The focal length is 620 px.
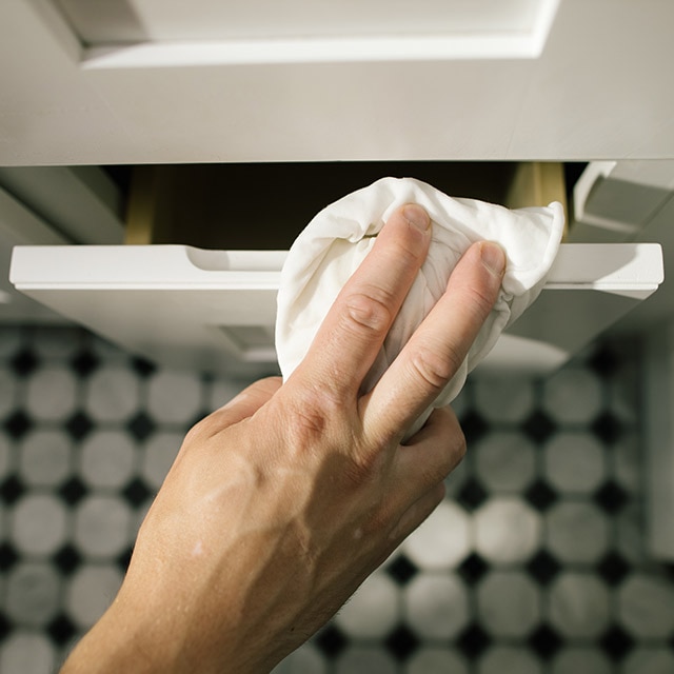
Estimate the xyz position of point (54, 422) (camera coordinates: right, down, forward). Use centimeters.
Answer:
(-39, 12, 86)

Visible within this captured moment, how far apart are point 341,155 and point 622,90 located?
147mm

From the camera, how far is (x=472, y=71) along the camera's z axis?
28cm

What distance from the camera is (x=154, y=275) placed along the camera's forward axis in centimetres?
40

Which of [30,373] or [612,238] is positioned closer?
[612,238]

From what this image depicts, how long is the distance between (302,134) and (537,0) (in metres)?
0.13

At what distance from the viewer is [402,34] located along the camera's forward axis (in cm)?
28

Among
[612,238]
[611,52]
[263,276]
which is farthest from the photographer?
[612,238]

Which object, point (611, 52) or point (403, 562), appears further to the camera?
point (403, 562)

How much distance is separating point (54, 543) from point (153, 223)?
560 mm

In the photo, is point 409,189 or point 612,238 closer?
point 409,189

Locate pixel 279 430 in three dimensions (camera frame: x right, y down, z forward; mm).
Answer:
(-31, 50, 331)

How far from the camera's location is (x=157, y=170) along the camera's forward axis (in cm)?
51

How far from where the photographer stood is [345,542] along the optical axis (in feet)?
1.16

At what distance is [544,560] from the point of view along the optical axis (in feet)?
2.61

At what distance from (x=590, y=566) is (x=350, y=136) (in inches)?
27.0

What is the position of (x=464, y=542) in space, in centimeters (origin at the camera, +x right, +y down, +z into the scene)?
(17, 27, 80)

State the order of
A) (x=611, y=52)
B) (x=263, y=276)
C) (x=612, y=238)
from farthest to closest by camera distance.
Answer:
(x=612, y=238), (x=263, y=276), (x=611, y=52)

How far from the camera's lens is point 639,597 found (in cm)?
78

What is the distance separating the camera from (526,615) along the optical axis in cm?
79

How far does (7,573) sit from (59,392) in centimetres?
25

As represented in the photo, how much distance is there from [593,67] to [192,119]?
0.20 m

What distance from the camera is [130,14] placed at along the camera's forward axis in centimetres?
28
